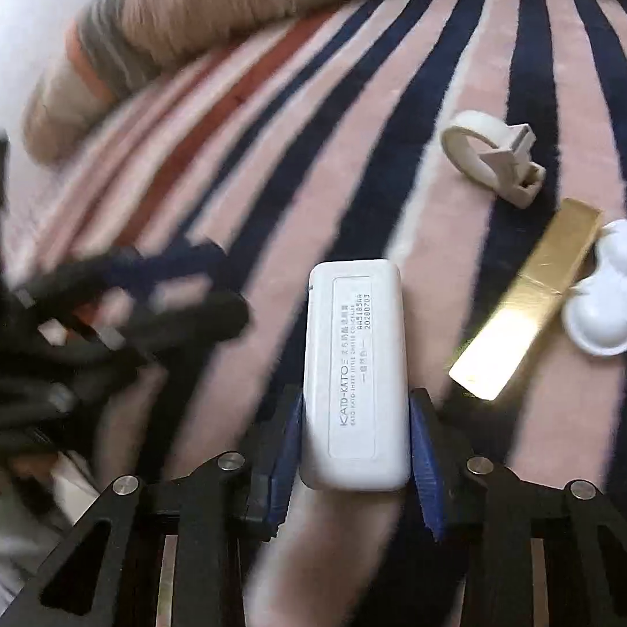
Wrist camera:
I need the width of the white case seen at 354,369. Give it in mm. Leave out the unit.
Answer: 34
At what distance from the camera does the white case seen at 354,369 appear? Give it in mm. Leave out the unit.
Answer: 114
